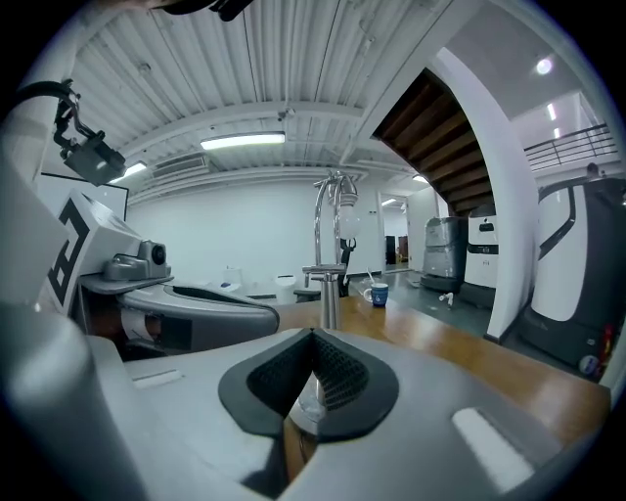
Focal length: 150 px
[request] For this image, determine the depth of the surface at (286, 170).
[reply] 7.8ft
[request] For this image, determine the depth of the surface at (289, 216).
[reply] 9.2ft
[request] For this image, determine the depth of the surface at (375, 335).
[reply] 1.3ft
